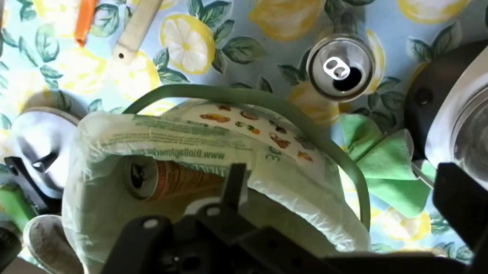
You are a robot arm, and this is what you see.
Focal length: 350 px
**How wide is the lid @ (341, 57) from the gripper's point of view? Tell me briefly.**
The breadth of the lid @ (341, 57) is about 5.4 cm.

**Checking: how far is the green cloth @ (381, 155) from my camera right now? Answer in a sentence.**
Seen from the camera, the green cloth @ (381, 155) lies at a depth of 42.6 cm.

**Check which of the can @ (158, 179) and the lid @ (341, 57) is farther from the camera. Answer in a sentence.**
Given the can @ (158, 179) and the lid @ (341, 57), the farther one from the lens is the can.

